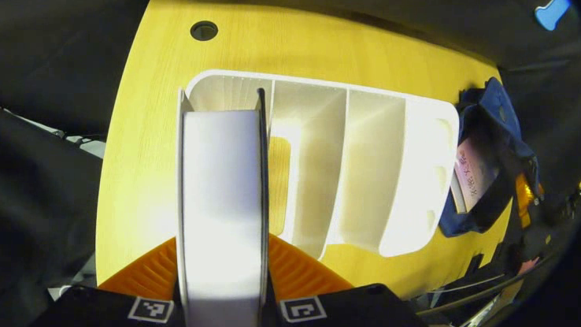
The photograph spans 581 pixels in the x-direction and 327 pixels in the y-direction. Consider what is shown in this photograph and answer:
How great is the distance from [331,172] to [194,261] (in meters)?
0.22

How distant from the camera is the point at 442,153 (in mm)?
317

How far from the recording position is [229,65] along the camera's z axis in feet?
1.35

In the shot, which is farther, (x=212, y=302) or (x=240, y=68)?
(x=240, y=68)

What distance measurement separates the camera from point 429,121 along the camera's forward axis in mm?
304

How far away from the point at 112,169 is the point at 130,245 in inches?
5.98

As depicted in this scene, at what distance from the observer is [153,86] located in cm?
37.0

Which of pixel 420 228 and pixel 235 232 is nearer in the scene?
pixel 235 232

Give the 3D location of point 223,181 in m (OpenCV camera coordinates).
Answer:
(-0.030, 0.010, 0.114)

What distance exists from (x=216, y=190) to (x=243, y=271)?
0.05 m

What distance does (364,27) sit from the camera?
0.50 metres

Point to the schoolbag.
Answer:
[489,156]

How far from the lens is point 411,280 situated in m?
0.51

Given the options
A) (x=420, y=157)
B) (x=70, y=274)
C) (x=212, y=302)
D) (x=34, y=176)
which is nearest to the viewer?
(x=212, y=302)

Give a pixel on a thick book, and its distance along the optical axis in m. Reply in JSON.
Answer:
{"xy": [221, 219], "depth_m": 0.111}

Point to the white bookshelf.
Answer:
(351, 156)

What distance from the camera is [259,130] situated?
0.12 m

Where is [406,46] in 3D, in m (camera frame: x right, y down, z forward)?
(0.318, -0.312, 0.535)

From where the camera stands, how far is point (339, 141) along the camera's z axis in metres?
0.28

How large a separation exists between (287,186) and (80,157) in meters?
0.59
